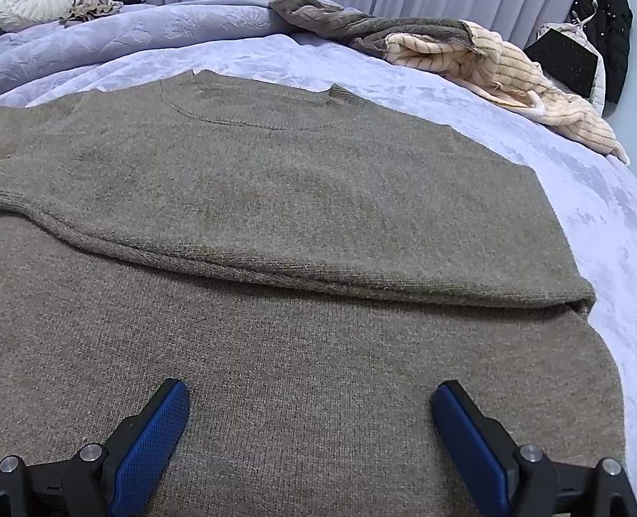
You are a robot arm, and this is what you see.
> How far is pixel (174, 411) from me, looking through this camera? Roughly is fine.
0.08 m.
> Work out how far pixel (406, 450) is from the camera's viewpoint. Roughly is fine.
0.08 m.
> Pixel (160, 206) or pixel (167, 439), which one's closer?
Pixel (167, 439).
> Tell me the distance between the camera and pixel (550, 330). Roughly is fine.
0.13 m.
> How far from the camera would you say pixel (254, 246) is? Roughly is fine.
0.12 m.
> Pixel (405, 290) is less than 0.06 m from camera, true? (yes/no)
No.
